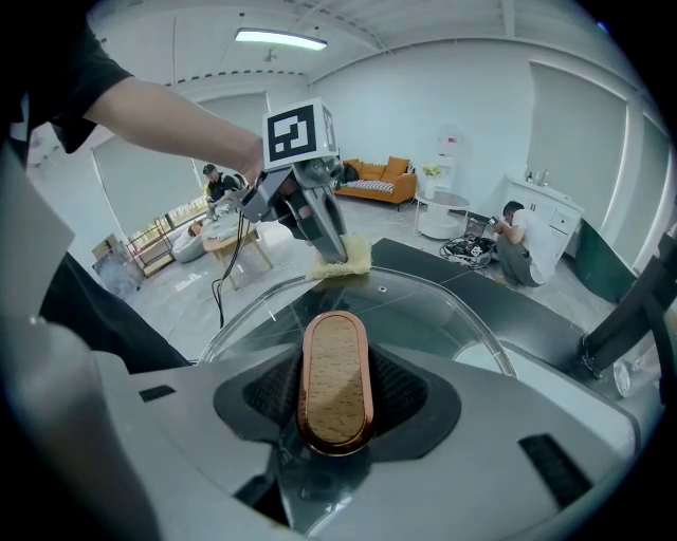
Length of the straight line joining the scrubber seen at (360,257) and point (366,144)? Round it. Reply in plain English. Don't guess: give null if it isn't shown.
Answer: I get 136 in.
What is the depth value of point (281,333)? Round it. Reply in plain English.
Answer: Around 7 in.
